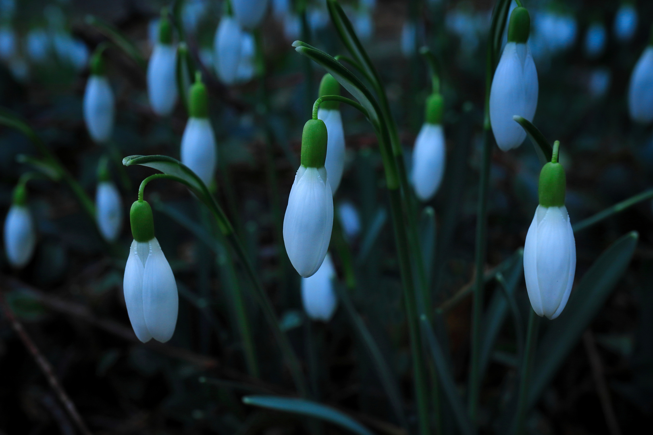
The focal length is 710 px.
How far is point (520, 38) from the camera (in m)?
0.14
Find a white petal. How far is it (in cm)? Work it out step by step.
Pixel: (308, 220)
Edges: (304, 277), (312, 167)
Size in the image = √((312 − 304)² + (277 − 167)²) = 110 px
Real size ≈ 2.0 cm
Distance from the camera = focal length × real size / size in the image = 710 × 2.0 / 110 = 12.9 cm
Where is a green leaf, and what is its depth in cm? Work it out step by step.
Pixel: (580, 311)
Edges: (528, 405), (631, 232)
Size in the image = √((631 − 528)² + (405 − 232)²) = 201 px
Real size ≈ 4.7 cm
Distance from the camera = focal length × real size / size in the image = 710 × 4.7 / 201 = 16.6 cm
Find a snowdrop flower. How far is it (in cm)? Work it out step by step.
Pixel: (550, 245)
Edges: (547, 317), (556, 141)
Size in the image = √((556 − 547)² + (317 − 141)²) = 176 px
Real size ≈ 3.2 cm
Distance from the camera = focal length × real size / size in the image = 710 × 3.2 / 176 = 12.9 cm
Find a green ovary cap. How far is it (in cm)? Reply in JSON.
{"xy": [314, 143], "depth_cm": 12.8}
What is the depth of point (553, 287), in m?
0.13
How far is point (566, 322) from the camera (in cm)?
16.8
